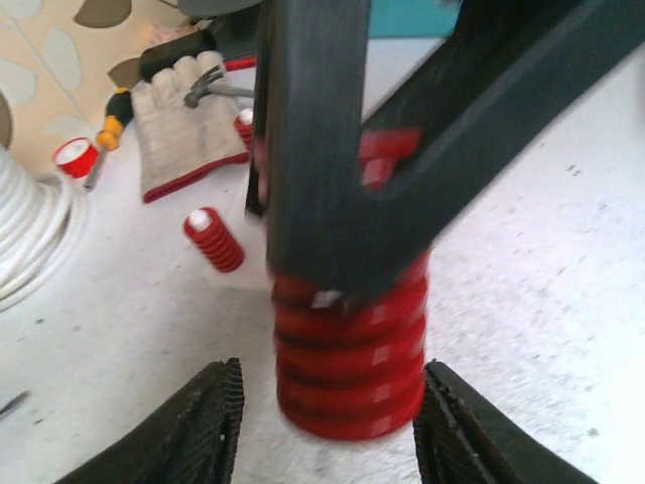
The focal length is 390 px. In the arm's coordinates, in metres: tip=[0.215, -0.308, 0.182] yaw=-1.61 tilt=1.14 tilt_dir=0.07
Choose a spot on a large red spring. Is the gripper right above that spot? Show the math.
Large red spring: pixel (348, 367)
Going straight down, the gripper lands at: (331, 385)
Error right in the image ≈ 0.010 m
Error up in the image ≈ -0.008 m (as if seen from straight overhead; perspective puts the point's pixel above the landing spot)
Image right, in the arm's axes = (cos(yaw), sin(yaw)) = (cos(-1.61), sin(-1.61)) = (-0.039, -0.999)
Image up, in the arm's axes = (-sin(yaw), cos(yaw)) = (0.999, -0.039)
Move = error right × image right + error up × image up = 0.010 × (-0.039, -0.999) + (-0.008) × (0.999, -0.039) = (-0.008, -0.010) m
Target = tip + move = (0.215, -0.308) + (-0.008, -0.010) = (0.207, -0.318) m
Length of the move = √((-0.008)² + (-0.010)²) = 0.013 m
Lined up (within 0.02 m)? 0.013 < 0.02, so yes
